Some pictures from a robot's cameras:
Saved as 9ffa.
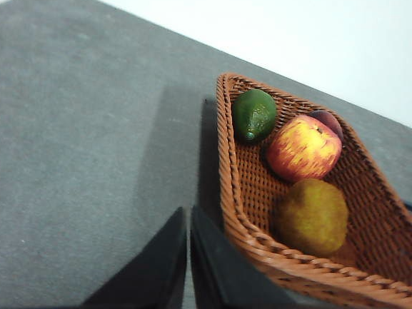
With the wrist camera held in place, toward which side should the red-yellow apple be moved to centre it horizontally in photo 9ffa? Left.
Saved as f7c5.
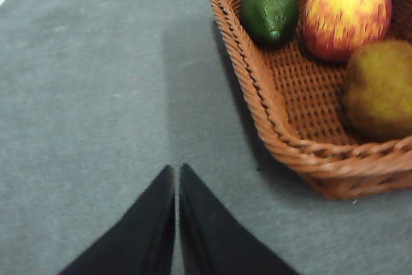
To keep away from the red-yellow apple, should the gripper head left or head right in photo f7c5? Left.
